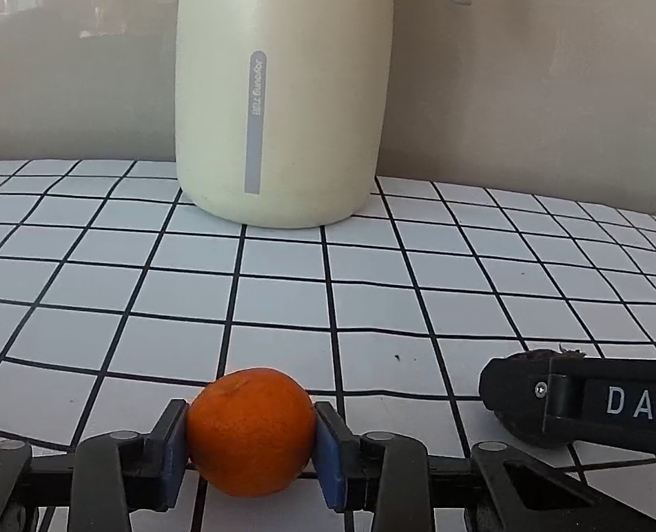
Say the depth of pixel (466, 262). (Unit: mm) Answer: approx. 307mm
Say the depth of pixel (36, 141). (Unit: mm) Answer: approx. 404mm
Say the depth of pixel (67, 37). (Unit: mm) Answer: approx. 363mm
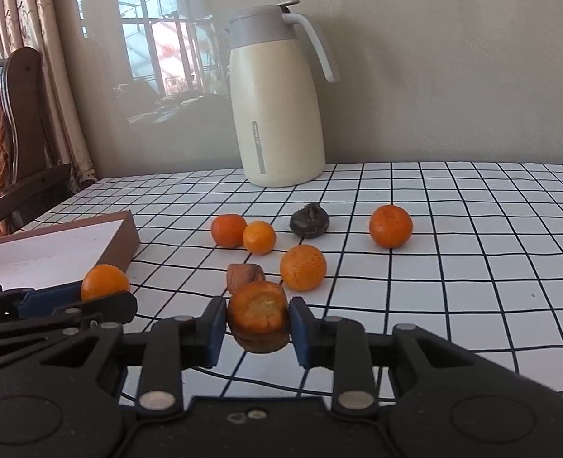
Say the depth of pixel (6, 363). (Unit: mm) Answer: approx. 79mm
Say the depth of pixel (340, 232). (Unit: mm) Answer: approx. 368mm
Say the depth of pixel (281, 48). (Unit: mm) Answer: approx. 430mm
